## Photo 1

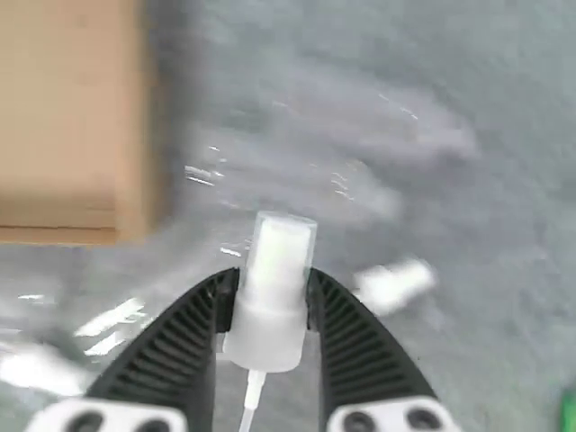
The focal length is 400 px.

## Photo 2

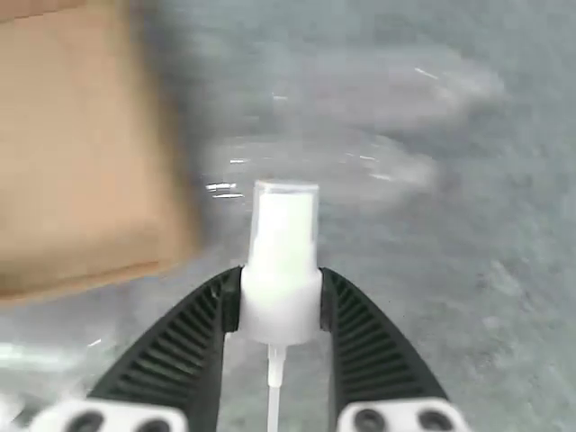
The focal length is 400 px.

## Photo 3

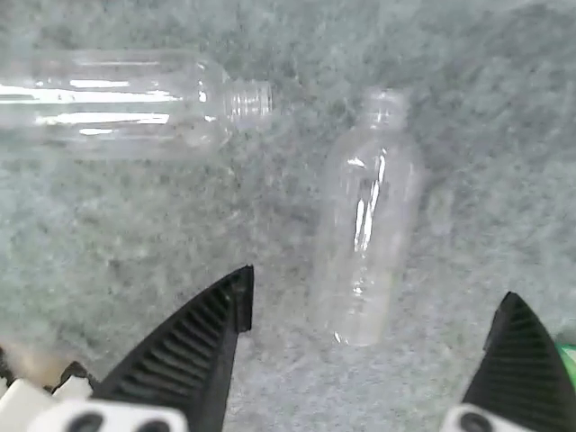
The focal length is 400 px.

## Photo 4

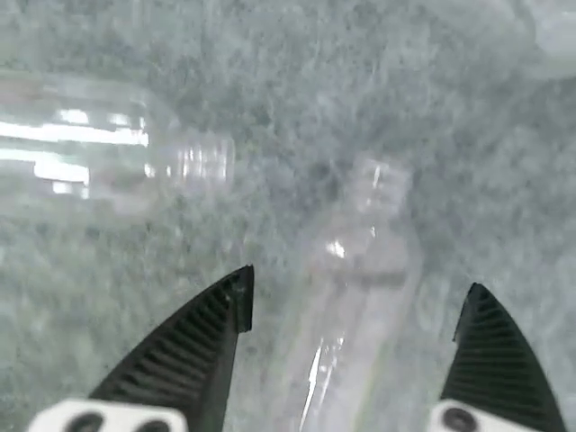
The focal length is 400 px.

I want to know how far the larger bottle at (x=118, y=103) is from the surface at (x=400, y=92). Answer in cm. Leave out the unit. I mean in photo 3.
13.0

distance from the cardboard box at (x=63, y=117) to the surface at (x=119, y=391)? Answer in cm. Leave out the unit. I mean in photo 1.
19.4

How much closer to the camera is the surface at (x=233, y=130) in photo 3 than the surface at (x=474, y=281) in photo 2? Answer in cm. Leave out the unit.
4.0

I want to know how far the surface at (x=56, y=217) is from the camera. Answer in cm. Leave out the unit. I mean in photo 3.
20.9

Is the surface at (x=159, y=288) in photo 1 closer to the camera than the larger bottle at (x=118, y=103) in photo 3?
no

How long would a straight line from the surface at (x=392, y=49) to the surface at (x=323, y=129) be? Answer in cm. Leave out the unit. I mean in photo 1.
6.4

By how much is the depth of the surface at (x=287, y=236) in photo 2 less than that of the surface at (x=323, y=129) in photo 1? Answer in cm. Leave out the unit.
12.1

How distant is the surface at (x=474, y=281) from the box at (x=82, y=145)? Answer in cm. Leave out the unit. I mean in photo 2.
23.6

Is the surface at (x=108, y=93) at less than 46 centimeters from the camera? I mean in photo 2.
yes

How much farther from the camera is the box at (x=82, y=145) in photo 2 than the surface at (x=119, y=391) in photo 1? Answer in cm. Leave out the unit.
15.1

